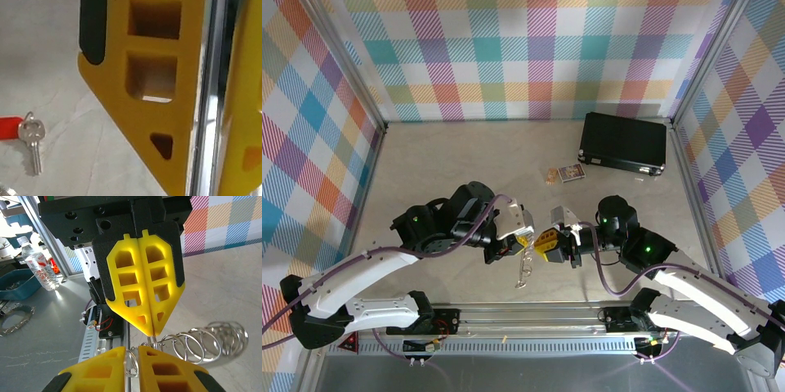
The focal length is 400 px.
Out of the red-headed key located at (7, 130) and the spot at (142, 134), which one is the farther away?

the red-headed key located at (7, 130)

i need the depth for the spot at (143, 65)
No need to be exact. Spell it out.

nine centimetres

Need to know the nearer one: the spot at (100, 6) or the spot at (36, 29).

the spot at (100, 6)

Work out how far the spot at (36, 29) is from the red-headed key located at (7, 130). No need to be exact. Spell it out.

twelve centimetres

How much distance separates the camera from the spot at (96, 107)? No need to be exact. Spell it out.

forty centimetres

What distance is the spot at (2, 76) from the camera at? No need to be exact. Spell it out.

forty-one centimetres

